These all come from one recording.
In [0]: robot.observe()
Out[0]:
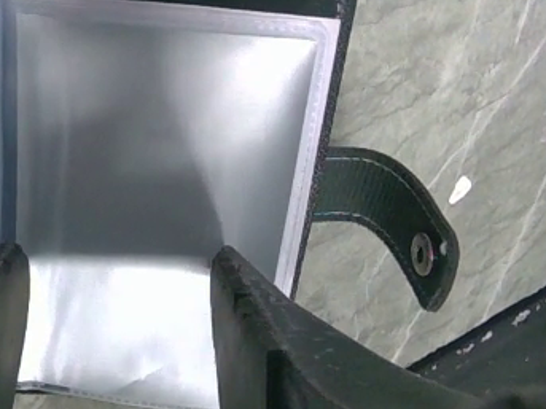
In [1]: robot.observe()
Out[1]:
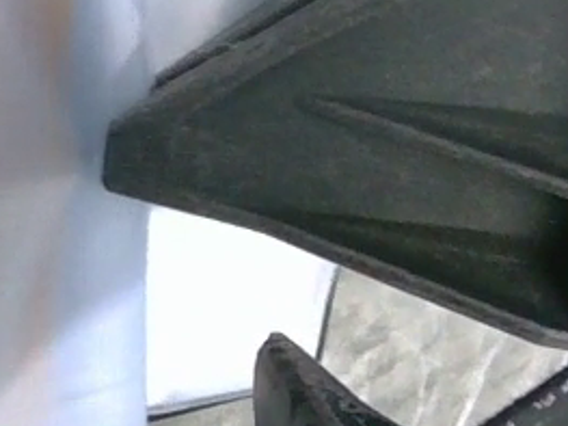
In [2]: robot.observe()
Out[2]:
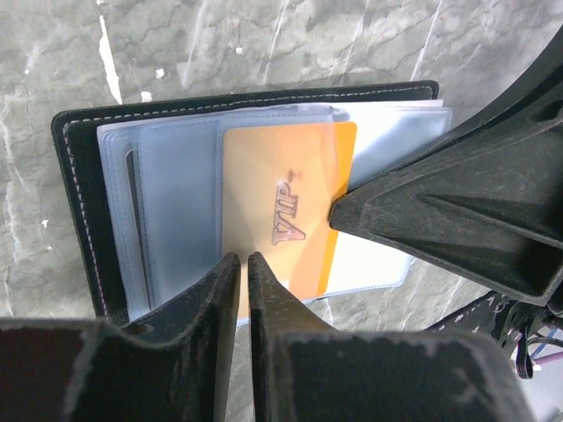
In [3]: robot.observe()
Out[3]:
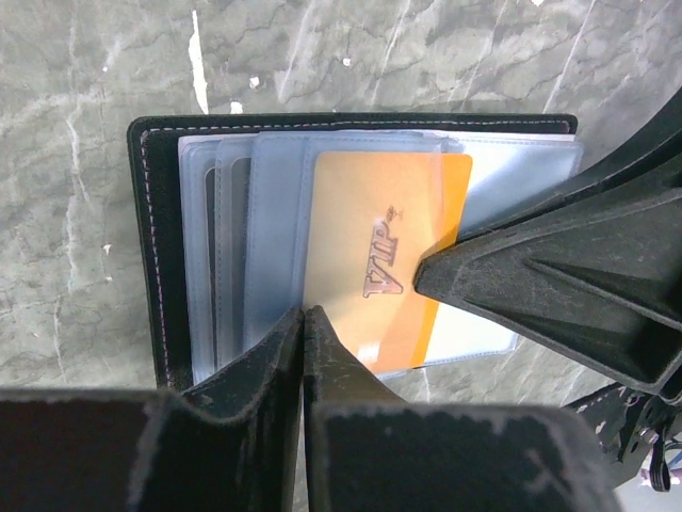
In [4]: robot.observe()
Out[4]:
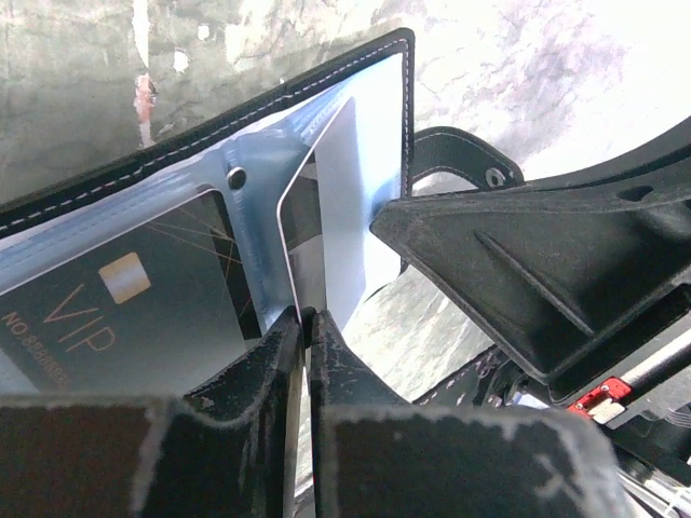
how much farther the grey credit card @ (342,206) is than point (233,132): 1.5 inches
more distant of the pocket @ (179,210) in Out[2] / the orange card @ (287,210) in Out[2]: the orange card
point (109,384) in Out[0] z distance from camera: 6.4 inches
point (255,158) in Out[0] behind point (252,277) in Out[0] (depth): 0.9 inches
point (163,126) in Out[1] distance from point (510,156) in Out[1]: 2.0 inches
